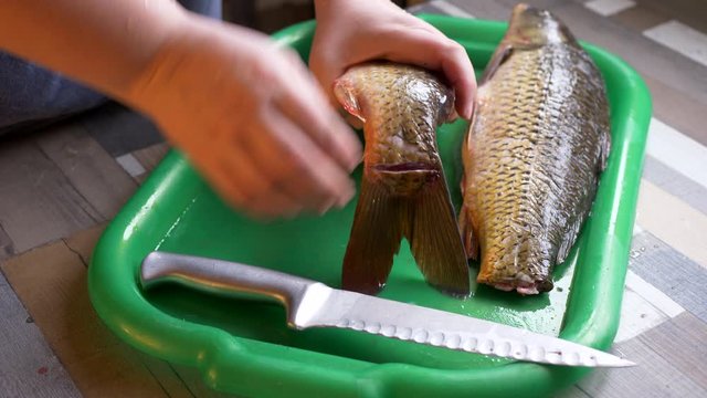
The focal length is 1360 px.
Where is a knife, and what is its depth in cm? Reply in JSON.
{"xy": [369, 311], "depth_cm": 86.1}
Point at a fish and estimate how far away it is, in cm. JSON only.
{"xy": [402, 179], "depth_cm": 88.4}
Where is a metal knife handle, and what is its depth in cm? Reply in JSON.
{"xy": [222, 278], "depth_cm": 88.8}
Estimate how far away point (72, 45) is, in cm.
76.6
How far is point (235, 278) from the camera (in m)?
0.89
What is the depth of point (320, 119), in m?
0.73
